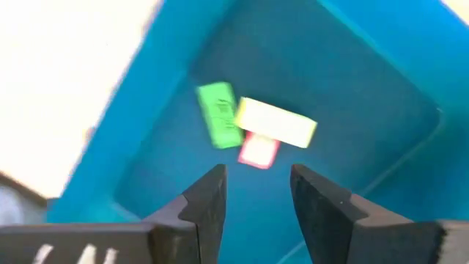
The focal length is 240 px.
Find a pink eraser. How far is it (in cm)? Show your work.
Pixel: (259, 149)
Edge pixels: (243, 146), (275, 156)
Size in pixels = sqrt((275 - 243)^2 + (156 - 146)^2) = 34 px
Physical size: about 2.5 cm
Depth = focal length * physical size / size in pixels = 240 * 2.5 / 34 = 17.6 cm
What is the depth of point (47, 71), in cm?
18.3
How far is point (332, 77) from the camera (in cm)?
16.0
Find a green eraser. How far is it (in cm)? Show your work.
Pixel: (217, 102)
Edge pixels: (212, 84), (229, 147)
Size in pixels = sqrt((229 - 212)^2 + (147 - 84)^2) = 65 px
Physical size: about 4.8 cm
Depth = focal length * physical size / size in pixels = 240 * 4.8 / 65 = 17.7 cm
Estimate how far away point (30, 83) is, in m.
0.188
